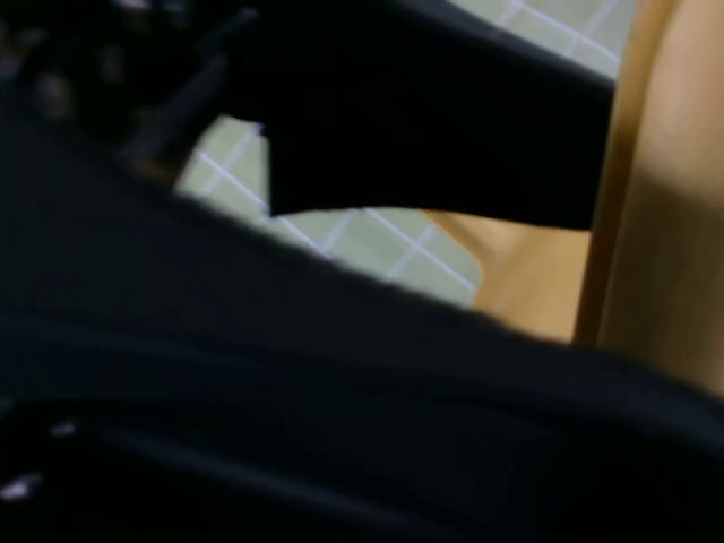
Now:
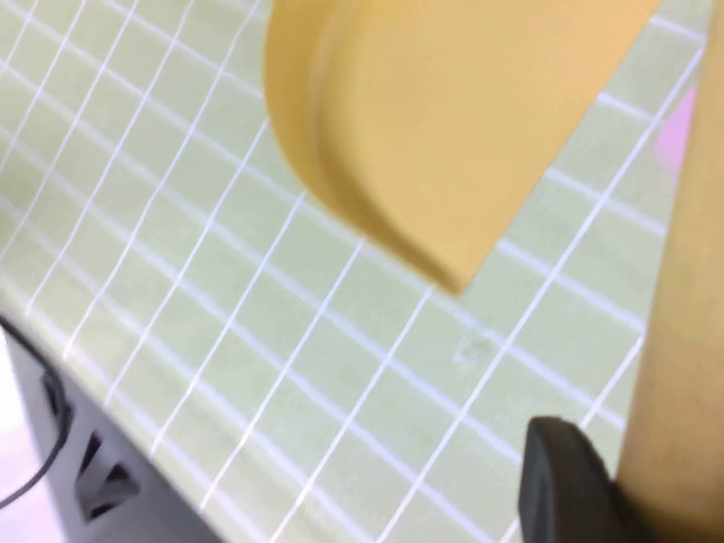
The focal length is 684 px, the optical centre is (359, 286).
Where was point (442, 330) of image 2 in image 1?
out of view
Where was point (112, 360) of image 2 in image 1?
out of view
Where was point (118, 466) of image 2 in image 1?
out of view
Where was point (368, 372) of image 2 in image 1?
out of view
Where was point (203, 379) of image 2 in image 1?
out of view
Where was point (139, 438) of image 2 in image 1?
out of view
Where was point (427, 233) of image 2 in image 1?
out of view
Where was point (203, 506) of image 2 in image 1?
out of view
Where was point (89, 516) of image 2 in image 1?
out of view
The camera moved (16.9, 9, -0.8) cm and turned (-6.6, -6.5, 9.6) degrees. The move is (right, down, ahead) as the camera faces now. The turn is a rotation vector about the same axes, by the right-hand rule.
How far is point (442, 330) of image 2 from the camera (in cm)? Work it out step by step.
Same point in image 1: out of view, so can't triangulate
Depth: about 33.9 cm
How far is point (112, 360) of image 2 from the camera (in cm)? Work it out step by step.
Same point in image 1: out of view, so can't triangulate
Depth: about 43.1 cm
